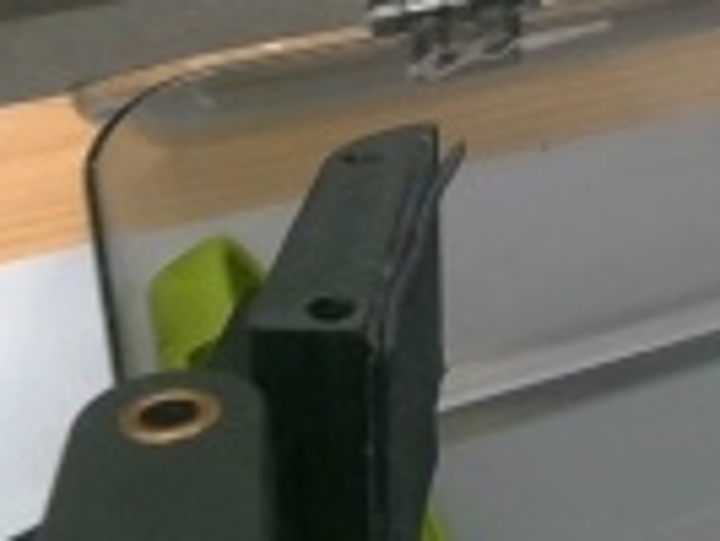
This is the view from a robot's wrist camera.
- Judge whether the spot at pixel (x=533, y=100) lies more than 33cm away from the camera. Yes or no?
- No
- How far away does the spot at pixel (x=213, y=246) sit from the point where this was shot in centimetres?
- The depth is 19cm.
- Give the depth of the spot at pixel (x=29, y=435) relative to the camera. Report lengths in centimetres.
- 27cm or so.
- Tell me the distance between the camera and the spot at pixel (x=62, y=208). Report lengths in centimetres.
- The camera is 35cm from the spot at pixel (x=62, y=208).
